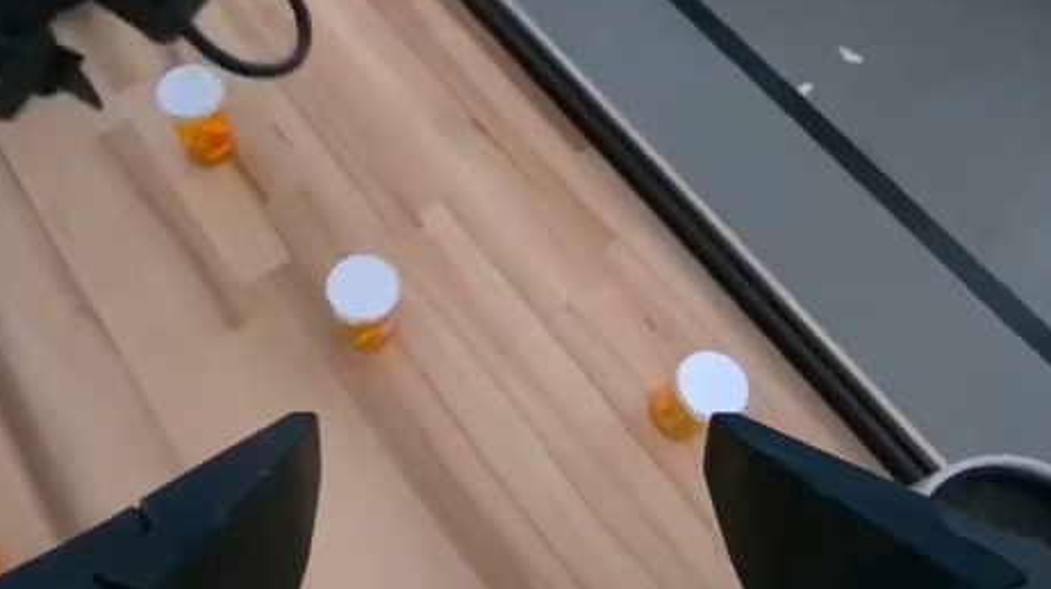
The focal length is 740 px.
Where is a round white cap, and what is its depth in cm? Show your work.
Pixel: (362, 285)
Edges: (326, 288), (399, 288)
Size in pixels = 399 − 326 = 73 px
Physical size ≈ 4.5 cm
Distance = focal length × physical size / size in pixels = 740 × 4.5 / 73 = 45.6 cm
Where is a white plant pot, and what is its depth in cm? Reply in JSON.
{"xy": [1031, 467], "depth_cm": 37.3}
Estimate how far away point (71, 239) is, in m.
0.536
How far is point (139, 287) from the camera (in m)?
0.525
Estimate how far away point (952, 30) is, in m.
1.856
